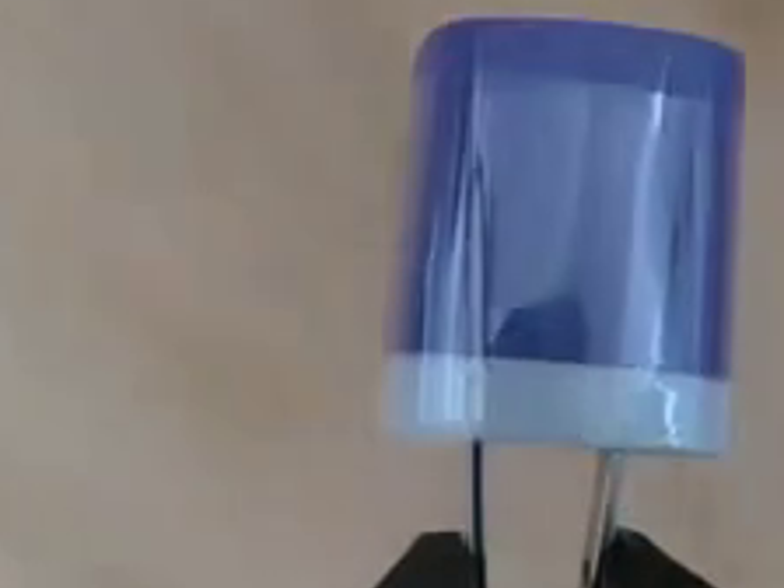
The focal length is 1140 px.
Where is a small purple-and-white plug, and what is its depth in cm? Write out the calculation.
Location: (568, 239)
Opposite edges: (396, 311), (728, 325)
Size in pixels = √((728 − 396)² + (325 − 311)²) = 332 px
Physical size ≈ 3.2 cm
Distance from the camera = focal length × physical size ÷ size in pixels = 1140 × 3.2 ÷ 332 = 11.0 cm
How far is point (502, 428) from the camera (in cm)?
10.5
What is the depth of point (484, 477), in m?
0.185
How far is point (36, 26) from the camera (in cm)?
15.7
